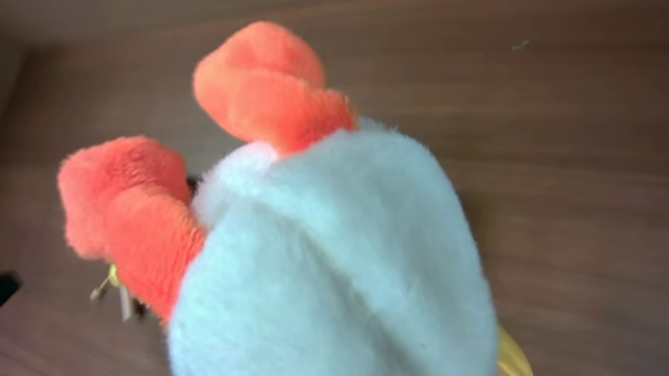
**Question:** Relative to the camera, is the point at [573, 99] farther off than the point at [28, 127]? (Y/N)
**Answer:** N

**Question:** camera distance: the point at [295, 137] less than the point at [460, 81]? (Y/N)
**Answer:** Y

